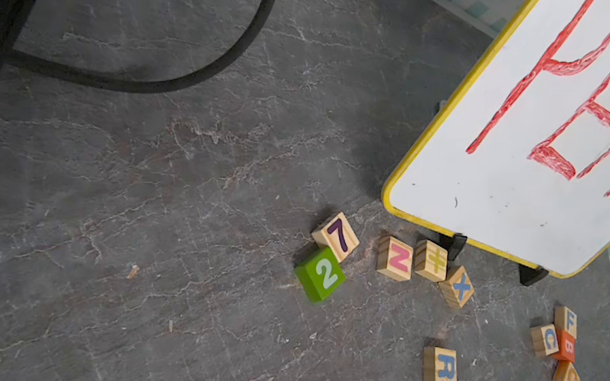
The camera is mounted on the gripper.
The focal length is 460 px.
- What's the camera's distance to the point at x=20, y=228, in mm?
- 255 millimeters
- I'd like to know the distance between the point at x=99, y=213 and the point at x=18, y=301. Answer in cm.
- 6.2 centimeters
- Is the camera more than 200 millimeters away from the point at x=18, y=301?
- yes
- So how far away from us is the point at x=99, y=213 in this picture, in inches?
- 11.1 inches
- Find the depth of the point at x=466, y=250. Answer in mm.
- 486 millimeters
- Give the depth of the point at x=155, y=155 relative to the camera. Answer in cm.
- 31.1 centimeters
